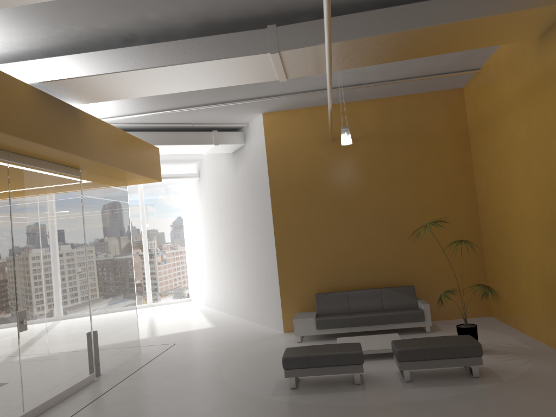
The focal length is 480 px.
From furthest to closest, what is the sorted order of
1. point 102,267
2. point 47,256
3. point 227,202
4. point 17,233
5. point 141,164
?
point 227,202, point 141,164, point 102,267, point 47,256, point 17,233

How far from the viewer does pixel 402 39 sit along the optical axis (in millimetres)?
5610

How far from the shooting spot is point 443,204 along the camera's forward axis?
9.46m

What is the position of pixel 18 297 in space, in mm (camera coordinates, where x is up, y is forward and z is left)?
(-1086, 5855, 3153)

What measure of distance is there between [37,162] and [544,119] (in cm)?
672

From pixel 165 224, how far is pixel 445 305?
34.6 ft

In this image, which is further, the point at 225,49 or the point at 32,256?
the point at 32,256

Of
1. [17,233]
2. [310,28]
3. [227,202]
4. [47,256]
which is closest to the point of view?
[310,28]

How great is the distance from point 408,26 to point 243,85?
3.40 m

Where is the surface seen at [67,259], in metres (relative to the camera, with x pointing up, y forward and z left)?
(-0.75, 7.01, 3.06)

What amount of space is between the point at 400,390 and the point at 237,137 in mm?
6926

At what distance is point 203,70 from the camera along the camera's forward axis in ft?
19.3

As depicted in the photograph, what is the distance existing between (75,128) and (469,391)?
5.97 metres

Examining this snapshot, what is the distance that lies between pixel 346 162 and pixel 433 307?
330 cm

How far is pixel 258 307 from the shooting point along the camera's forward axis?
1090cm

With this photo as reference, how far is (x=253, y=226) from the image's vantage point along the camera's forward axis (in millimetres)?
10838

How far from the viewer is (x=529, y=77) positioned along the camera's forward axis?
6529mm

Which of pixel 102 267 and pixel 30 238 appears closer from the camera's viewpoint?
pixel 30 238

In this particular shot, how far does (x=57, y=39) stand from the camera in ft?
18.8

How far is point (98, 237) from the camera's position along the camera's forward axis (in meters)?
7.96

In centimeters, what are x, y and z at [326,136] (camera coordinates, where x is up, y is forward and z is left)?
(147, 979, -99)

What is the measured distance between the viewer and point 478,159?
9.08m

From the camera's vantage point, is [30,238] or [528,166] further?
[528,166]
